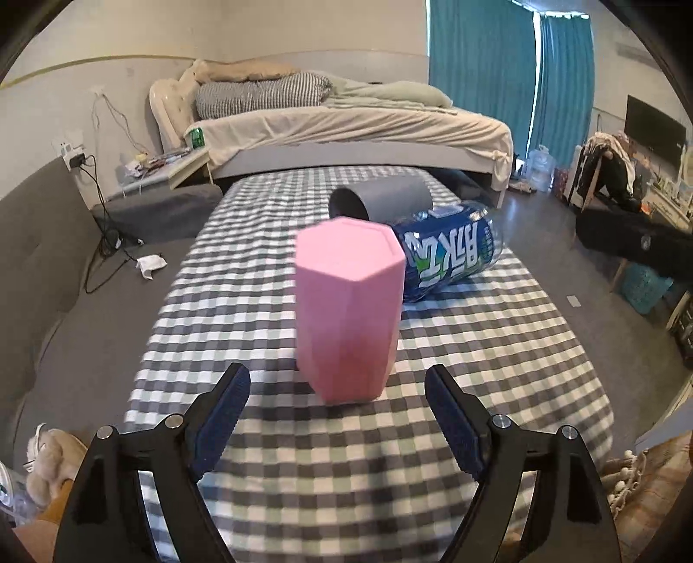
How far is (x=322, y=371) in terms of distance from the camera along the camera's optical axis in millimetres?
140

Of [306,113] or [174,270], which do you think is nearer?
[174,270]

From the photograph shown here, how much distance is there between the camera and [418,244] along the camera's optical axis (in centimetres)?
17.5

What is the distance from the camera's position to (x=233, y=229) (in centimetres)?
32.0

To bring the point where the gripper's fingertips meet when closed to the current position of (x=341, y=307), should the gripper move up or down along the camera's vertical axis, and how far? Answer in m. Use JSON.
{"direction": "up", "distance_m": 0.030}

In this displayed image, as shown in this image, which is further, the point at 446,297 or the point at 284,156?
the point at 284,156

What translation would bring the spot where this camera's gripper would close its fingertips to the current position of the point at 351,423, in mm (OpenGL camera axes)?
(9, -41, -17)

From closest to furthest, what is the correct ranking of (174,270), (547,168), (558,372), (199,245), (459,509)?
(459,509), (558,372), (199,245), (174,270), (547,168)

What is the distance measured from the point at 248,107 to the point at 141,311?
4.343 ft

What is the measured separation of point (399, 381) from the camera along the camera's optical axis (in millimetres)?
167

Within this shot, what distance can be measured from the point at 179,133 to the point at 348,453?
5.608 feet

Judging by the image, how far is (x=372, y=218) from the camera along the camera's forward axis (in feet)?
0.75

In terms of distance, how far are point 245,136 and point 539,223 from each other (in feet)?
6.41

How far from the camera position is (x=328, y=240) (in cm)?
11.9

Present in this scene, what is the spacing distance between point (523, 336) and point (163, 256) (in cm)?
82.9

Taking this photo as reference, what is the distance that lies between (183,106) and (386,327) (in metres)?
1.79

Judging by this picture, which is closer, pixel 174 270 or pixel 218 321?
pixel 218 321

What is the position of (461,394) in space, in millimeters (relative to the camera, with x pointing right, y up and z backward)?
(44, -35, -83)

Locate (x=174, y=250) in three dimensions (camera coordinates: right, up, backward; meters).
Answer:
(-0.478, 0.137, -0.672)

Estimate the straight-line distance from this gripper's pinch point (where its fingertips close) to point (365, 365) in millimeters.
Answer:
15

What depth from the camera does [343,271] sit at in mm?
103

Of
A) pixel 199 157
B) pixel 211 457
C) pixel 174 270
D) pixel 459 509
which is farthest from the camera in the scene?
pixel 199 157

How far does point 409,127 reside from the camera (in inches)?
46.29

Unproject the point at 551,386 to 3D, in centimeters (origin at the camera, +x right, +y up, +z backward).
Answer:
(16.5, -7.0, -14.8)

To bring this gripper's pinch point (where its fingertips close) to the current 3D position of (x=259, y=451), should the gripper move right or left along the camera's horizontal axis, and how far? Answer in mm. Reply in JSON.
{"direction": "left", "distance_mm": 46}

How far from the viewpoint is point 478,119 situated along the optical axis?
113.9 cm

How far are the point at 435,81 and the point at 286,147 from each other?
215.1cm
